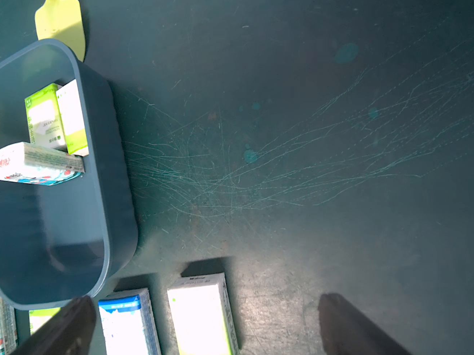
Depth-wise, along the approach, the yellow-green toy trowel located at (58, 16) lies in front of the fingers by 29.6 centimetres.
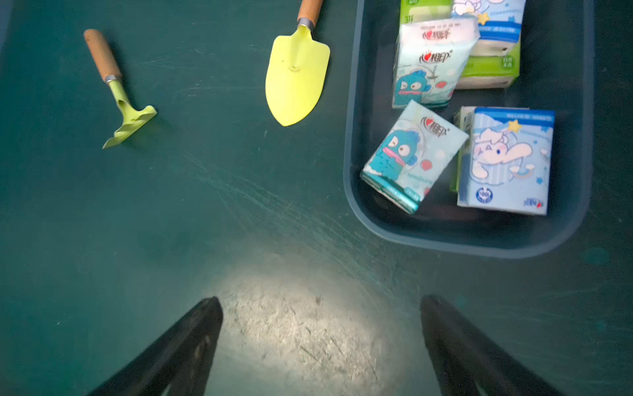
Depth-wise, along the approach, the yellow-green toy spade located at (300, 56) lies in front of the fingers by 23.4 centimetres.
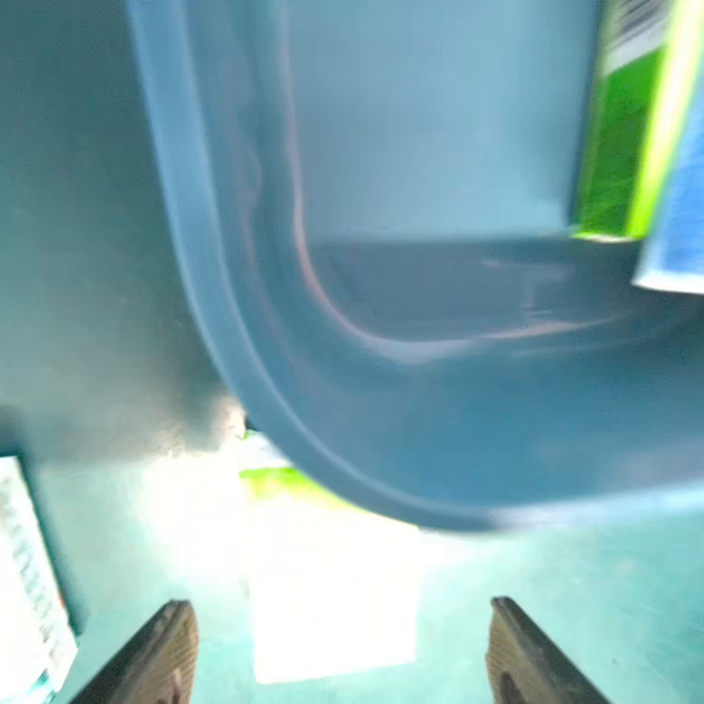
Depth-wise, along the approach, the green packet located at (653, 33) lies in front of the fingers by 4.4 centimetres.
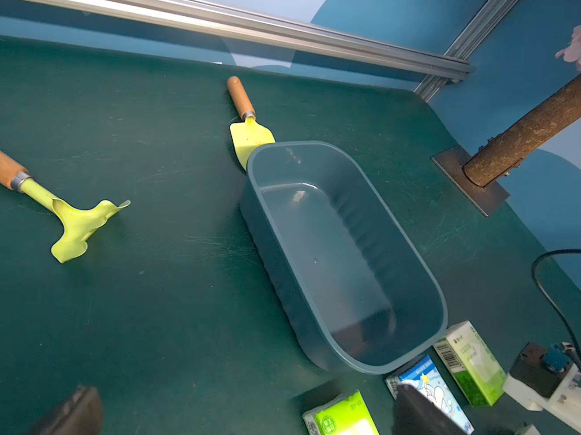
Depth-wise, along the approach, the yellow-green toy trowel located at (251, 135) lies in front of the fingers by 34.5 centimetres.
